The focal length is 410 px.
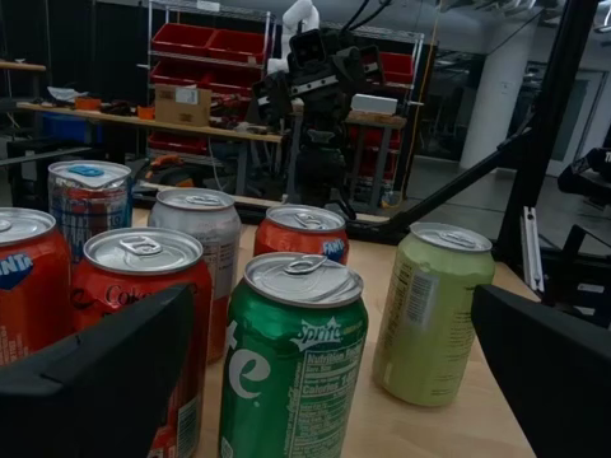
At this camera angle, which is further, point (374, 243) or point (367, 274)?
point (374, 243)

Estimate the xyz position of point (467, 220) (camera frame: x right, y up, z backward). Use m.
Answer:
(1.182, 0.060, -3.012)

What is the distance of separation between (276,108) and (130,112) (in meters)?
2.67

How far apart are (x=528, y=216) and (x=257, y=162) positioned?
2.49m

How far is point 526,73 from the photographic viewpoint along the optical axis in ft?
13.79

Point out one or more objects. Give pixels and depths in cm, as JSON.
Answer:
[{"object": "cans", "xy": [332, 319], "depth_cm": 17.5}]

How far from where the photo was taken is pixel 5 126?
330.3cm

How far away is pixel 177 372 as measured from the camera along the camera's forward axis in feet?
0.31

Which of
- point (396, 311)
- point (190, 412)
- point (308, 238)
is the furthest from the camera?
point (396, 311)

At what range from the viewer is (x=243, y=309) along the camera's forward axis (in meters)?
0.18

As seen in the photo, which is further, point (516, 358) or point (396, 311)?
point (396, 311)

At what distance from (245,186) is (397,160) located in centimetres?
135.0

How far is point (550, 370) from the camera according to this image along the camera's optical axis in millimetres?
79

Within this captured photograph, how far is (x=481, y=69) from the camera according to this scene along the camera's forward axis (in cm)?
422.4

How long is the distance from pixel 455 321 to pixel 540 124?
535mm

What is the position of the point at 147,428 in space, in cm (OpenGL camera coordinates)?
(-3.2, -4.0, -8.1)

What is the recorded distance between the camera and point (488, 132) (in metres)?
4.24

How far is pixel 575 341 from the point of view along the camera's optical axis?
7.4 centimetres
